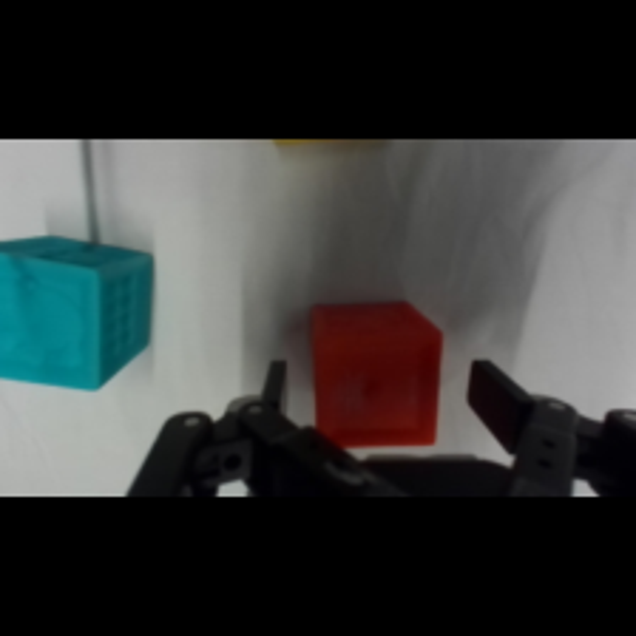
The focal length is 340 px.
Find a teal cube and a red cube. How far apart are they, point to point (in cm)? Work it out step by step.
Teal cube: at (75, 313), depth ≈ 14.3 cm
Red cube: at (376, 367), depth ≈ 14.9 cm
Gap in the image plane ≈ 12.8 cm
Depth gap = 14.9 − 14.3 = 0.6 cm
Straight-line distance = √(gap in the image plane² + depth gap²) = √(12.8² + 0.6²) = 12.8 cm
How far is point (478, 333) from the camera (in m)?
0.20
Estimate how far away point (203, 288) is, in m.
0.19
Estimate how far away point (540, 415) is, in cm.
10.4
